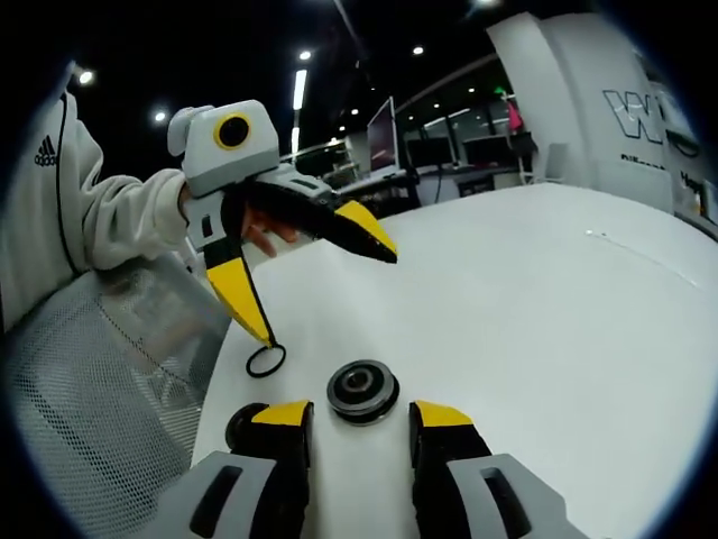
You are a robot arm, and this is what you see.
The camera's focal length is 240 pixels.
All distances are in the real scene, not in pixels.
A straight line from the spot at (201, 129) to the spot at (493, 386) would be 0.251 metres long.
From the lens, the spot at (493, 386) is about 0.121 metres away.
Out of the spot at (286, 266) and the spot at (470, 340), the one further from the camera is the spot at (286, 266).
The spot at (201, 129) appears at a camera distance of 0.104 metres.
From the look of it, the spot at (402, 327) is 0.201 metres from the camera.
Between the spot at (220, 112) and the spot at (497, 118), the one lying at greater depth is the spot at (497, 118).
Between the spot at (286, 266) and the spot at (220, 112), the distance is 0.363 metres.
